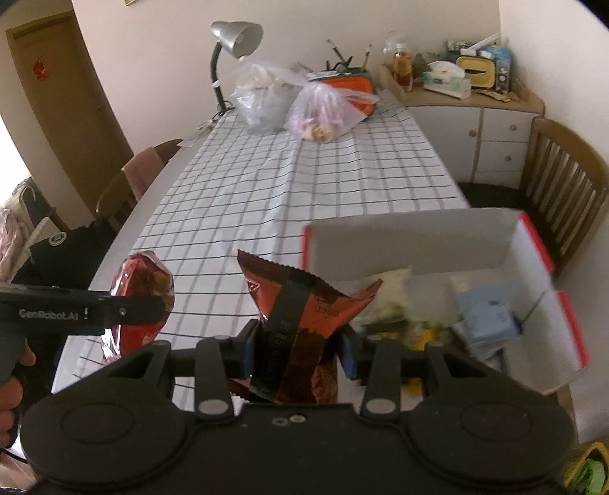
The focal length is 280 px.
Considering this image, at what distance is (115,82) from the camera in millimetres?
947

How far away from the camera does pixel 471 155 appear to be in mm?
857

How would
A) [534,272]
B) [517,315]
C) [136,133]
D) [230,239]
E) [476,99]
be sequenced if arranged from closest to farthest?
[534,272] → [517,315] → [230,239] → [476,99] → [136,133]

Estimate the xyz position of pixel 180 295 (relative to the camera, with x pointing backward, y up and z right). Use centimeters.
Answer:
(-43.8, -6.0, -19.5)

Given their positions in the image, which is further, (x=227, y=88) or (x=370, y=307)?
(x=227, y=88)

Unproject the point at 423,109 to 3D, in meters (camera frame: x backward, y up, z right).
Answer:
(-0.760, 0.484, 0.401)

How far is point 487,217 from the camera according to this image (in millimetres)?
285

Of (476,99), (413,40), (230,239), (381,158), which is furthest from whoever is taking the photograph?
(413,40)

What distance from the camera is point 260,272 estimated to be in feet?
0.442

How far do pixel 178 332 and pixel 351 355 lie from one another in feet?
1.186

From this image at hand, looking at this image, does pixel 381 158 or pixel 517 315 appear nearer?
pixel 517 315

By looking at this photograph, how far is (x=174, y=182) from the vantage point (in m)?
0.725

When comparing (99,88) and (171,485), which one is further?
(99,88)

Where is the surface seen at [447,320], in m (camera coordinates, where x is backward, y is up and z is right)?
(-0.315, -0.077, 0.184)

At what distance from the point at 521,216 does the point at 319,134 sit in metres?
0.536

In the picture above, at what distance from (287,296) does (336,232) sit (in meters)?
0.217

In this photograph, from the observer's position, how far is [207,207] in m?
0.592

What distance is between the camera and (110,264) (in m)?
0.546

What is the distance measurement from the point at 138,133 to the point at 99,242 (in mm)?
711

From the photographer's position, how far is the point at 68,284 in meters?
0.678

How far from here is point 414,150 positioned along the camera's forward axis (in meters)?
0.590

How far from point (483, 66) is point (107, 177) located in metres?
2.920

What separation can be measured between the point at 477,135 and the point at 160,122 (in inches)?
53.59
